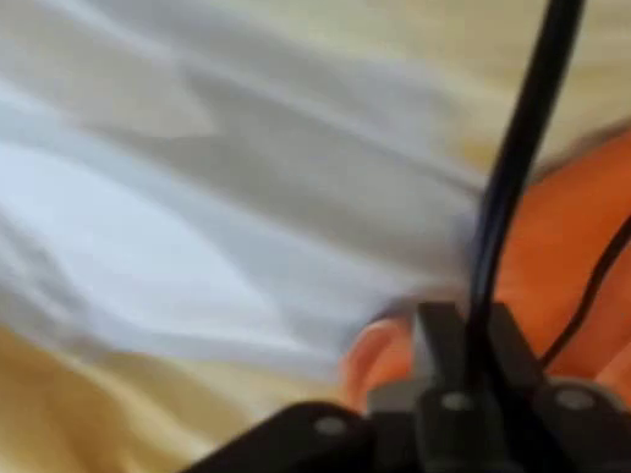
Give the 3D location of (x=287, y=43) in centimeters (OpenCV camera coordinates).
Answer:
(-1.1, -7.9, 36.8)

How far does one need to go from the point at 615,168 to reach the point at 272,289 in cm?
17.8

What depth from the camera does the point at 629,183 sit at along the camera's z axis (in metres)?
0.40

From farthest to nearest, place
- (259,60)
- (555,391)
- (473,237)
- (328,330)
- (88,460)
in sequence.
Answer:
(88,460)
(328,330)
(473,237)
(259,60)
(555,391)

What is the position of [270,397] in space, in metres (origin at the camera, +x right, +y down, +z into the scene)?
(-0.027, 0.095, 0.524)

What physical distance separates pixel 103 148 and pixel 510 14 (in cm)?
18.9

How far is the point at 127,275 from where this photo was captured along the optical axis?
46.9 centimetres

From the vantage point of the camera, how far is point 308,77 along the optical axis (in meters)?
0.39

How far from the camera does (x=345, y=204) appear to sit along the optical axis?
0.43 m

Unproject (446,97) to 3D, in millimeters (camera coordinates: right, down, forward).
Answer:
(55, -59, 382)

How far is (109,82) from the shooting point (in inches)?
15.33

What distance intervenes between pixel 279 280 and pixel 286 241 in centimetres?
2.9

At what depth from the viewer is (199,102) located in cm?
39.7

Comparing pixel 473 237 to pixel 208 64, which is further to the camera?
pixel 473 237

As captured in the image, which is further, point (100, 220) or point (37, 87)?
point (100, 220)

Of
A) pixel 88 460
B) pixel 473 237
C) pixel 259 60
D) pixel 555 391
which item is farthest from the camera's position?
pixel 88 460

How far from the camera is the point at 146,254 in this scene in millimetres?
458

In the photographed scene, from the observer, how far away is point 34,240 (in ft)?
1.51

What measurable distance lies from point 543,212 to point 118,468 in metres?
0.30

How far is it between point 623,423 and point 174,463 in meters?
0.45

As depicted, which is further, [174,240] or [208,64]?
[174,240]

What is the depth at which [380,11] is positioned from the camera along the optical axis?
1.104 ft

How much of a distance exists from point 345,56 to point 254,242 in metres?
0.12
